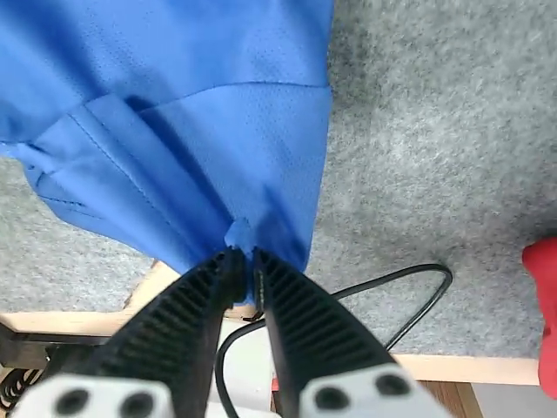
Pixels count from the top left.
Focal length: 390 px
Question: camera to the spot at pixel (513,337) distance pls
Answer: Approximately 9.7 inches.

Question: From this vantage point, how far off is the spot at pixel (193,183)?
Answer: Approximately 6.9 inches.

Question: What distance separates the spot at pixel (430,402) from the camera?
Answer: Approximately 2.8 inches.

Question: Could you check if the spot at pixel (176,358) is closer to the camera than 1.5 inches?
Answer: No.

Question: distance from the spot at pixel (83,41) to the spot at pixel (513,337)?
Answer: Approximately 11.1 inches.

